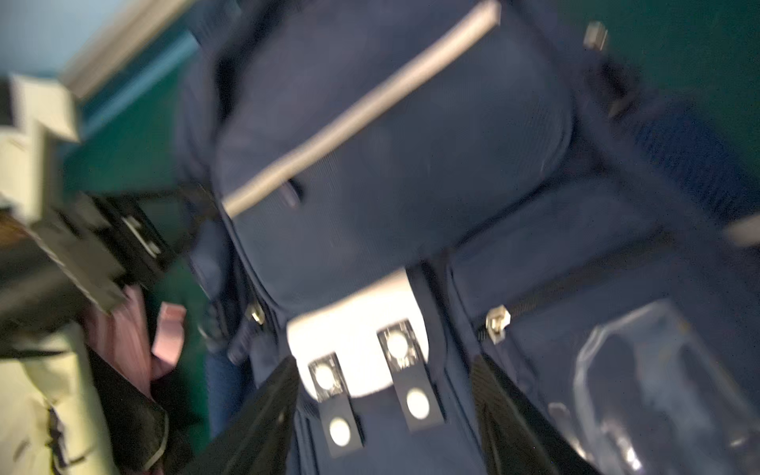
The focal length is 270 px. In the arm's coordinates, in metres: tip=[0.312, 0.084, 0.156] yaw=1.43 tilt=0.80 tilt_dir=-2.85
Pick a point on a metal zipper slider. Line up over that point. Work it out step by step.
Metal zipper slider: pixel (497, 323)
Going straight down, the gripper lands at: (440, 341)
Gap right in the image ≈ 0.039 m
Gap up in the image ≈ 0.014 m
Image right, in the arm's axes = (cos(yaw), sin(yaw)) = (cos(1.43), sin(1.43)) = (0.140, 0.990)
Image up, in the arm's axes = (-sin(yaw), cos(yaw)) = (-0.990, 0.140)
Move = gap right × image right + gap up × image up = 0.039 × (0.140, 0.990) + 0.014 × (-0.990, 0.140) = (-0.008, 0.041) m
New position = tip + move = (0.312, 0.084) + (-0.008, 0.041) = (0.304, 0.125) m
Distance to move = √((-0.008)² + 0.041²) = 0.042 m
Already lined up (within 0.02 m)? 0.042 ≥ 0.02, so no
